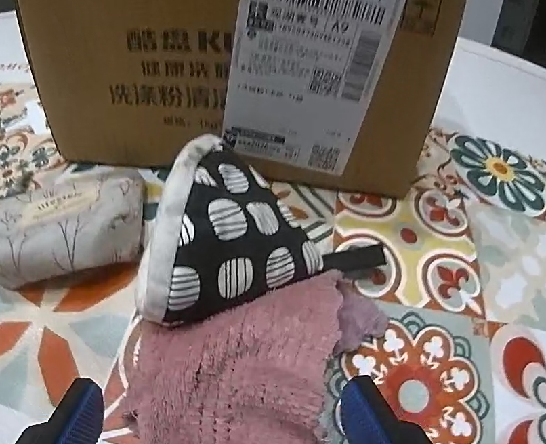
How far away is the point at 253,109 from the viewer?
220 mm

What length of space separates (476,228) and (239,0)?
19.5cm

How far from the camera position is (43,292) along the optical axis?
19.0 centimetres

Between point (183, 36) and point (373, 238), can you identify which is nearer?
point (183, 36)

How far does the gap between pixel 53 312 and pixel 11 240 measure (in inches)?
1.65

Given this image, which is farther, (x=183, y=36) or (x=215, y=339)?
(x=183, y=36)

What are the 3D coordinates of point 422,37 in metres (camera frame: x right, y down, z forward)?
(0.074, -0.090, 0.180)

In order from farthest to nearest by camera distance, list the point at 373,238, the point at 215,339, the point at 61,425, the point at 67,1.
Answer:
the point at 373,238
the point at 67,1
the point at 215,339
the point at 61,425

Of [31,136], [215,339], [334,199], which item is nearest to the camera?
[215,339]

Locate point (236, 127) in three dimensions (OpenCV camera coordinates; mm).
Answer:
(-19, -53, 230)

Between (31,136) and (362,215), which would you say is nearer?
(362,215)

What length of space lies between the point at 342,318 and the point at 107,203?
0.127 metres

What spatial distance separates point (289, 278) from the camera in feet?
0.614

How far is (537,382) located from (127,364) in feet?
0.682

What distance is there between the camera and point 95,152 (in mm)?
252

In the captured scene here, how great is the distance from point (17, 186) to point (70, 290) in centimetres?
10.5

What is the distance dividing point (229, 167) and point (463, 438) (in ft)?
0.547

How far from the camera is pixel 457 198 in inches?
10.66

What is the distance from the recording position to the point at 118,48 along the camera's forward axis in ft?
0.646

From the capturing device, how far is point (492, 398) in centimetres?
17.1

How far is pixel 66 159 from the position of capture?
260 millimetres

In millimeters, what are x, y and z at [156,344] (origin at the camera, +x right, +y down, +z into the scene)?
(-45, 47, 154)

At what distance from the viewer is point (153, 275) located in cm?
15.0
